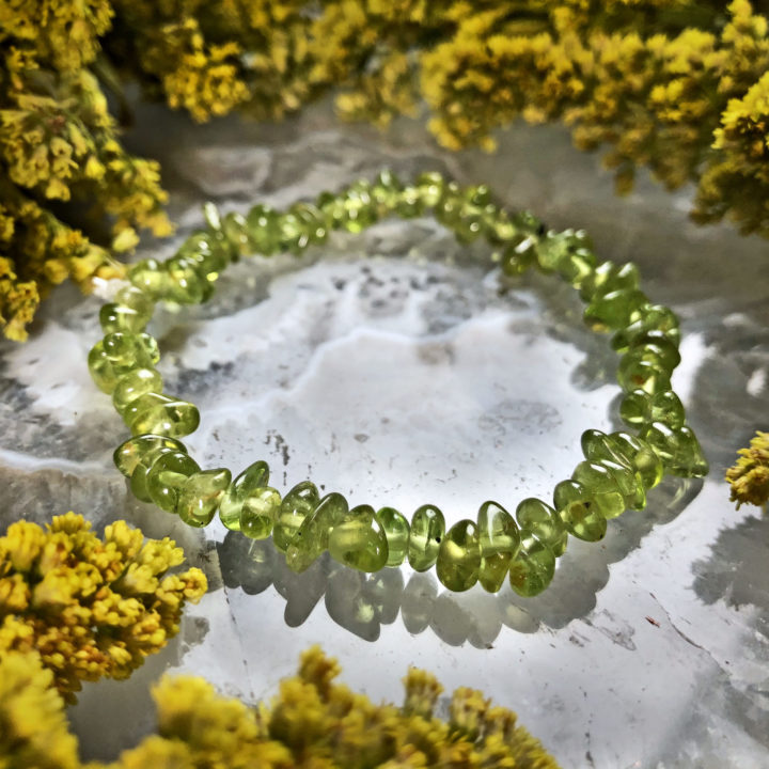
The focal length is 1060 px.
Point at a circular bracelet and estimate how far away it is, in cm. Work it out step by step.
Pixel: (383, 526)
Edge pixels: (89, 367), (691, 432)
Size in the image = √((691 − 89)² + (432 − 367)²) = 605 px
True size ≈ 6.4 cm
Distance from the camera = focal length × true size ÷ size in the image = 1060 × 6.4 ÷ 605 = 11.2 cm
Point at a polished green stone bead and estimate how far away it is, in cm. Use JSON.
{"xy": [496, 544], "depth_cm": 10.2}
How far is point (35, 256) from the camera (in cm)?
12.3
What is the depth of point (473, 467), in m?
0.115
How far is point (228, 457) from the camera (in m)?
0.115
